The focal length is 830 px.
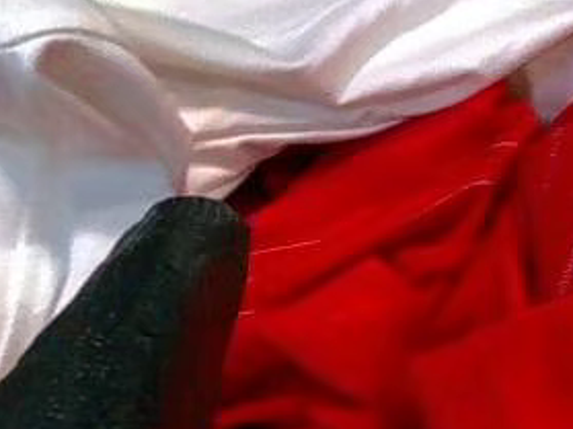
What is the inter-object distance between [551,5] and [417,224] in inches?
3.96

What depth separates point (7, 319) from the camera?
0.188m

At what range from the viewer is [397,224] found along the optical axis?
0.636 ft

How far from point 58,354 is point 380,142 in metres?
0.165

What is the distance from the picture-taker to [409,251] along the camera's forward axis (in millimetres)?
192

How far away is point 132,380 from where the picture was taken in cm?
6.7

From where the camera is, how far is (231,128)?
230 mm

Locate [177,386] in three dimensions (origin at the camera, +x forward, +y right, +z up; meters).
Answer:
(0.072, -0.009, -0.014)

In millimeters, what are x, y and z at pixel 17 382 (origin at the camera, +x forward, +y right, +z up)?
(69, -21, -13)

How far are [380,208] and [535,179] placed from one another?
0.038 m

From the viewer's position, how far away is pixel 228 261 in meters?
0.093

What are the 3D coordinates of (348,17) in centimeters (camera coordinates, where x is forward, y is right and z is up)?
(24.3, 1.8, 5.9)

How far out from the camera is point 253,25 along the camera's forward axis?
0.912 ft

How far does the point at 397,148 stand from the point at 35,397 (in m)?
0.164

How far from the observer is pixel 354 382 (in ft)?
0.521

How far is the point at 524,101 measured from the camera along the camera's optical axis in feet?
0.787

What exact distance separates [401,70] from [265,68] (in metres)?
0.040
